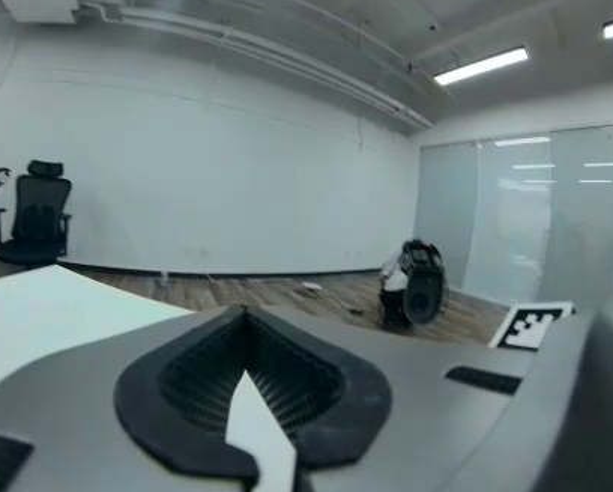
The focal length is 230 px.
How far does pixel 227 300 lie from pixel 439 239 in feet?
11.496

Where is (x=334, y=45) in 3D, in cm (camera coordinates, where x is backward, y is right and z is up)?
(-257.2, 58.0, 279.9)

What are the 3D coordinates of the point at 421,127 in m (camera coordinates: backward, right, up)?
(-3.700, 2.159, 1.990)

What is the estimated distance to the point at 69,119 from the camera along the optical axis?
4.109ft

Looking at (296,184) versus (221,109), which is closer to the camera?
(221,109)

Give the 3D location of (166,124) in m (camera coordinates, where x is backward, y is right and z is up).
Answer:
(-1.864, -1.458, 1.281)

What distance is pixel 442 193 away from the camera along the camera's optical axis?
12.323 ft

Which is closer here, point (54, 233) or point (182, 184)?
point (54, 233)

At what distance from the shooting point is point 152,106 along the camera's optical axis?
5.667 feet

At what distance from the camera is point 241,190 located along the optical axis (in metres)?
2.532

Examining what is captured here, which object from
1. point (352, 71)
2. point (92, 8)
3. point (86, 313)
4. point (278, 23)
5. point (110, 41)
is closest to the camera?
point (86, 313)

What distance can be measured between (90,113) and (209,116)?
1.342 meters

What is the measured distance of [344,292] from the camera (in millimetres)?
3018

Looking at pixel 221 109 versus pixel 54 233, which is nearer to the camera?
pixel 54 233

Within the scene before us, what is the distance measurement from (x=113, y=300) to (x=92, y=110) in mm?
2492

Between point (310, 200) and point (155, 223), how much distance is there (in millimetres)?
2005

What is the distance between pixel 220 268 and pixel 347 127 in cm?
276.3

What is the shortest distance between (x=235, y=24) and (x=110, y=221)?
8.998ft

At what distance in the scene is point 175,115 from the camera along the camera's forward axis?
1893 millimetres

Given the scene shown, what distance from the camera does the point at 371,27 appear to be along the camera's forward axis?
2422 millimetres

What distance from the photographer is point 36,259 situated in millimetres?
889

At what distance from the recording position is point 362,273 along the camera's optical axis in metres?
4.029

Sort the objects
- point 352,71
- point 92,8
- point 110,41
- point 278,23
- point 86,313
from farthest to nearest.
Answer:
point 352,71
point 278,23
point 110,41
point 92,8
point 86,313
